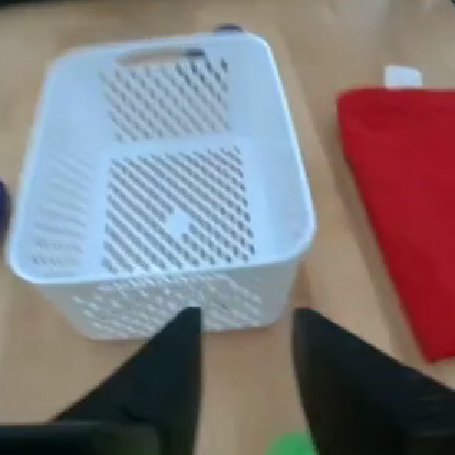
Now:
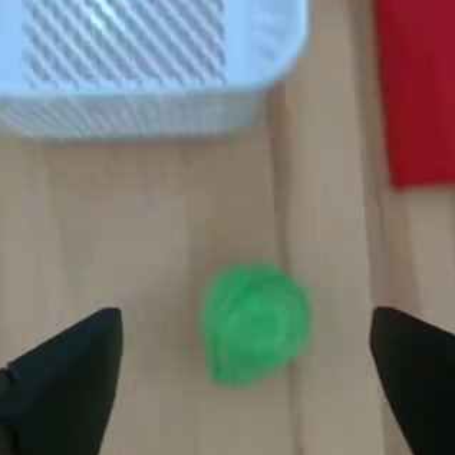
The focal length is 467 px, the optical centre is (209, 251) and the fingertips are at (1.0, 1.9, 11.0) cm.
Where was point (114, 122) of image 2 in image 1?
[170, 309]
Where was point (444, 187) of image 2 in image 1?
out of view
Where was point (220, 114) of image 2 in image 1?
[258, 293]
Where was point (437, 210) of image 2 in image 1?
out of view
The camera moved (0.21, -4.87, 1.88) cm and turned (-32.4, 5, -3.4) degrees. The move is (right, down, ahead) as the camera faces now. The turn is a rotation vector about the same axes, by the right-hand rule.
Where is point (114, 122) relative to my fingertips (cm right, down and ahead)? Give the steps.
In image 1: (170, 309)
Lens distortion: small
With the camera's turn undone = (170, 309) rotated by (32.4, -5, 3.4) degrees = (126, 25)
Shift in y = 25 - 122 = -97 px
Pixels from centre = 25 - 251 = -226 px
Depth = (focal length * move down - pixels from centre * move ahead) / shift = (467 * (-4.87) - (-226) * 1.88) / (-97) = (-2274.29 - (-424.88)) / (-97) = -1849.41 / (-97) = 19.1 cm
Right of the camera = (x - centre x) * depth / focal length = (114 - 209) * 19.1 / 467 = -3.9 cm
Down from the camera = (y - centre y) * depth / focal length = (122 - 251) * 19.1 / 467 = -5.3 cm
Offset = (right, down, depth) - fingertips = (-3.9, -5.3, 19.1) - (1.0, 1.9, 11.0) = (-4.9, -7.2, 8.1) cm
Between the fingers? no
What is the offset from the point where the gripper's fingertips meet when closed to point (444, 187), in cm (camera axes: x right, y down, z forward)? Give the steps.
In image 1: out of view, so can't triangulate
Depth: about 23.9 cm
Right of the camera = (x - centre x) * depth / focal length = (444 - 209) * 23.9 / 467 = 12.0 cm
Down from the camera = (y - centre y) * depth / focal length = (187 - 251) * 23.9 / 467 = -3.3 cm
Offset = (right, down, depth) - fingertips = (12.0, -3.3, 23.9) - (1.0, 1.9, 11.0) = (11.0, -5.2, 12.9) cm
Between the fingers? no
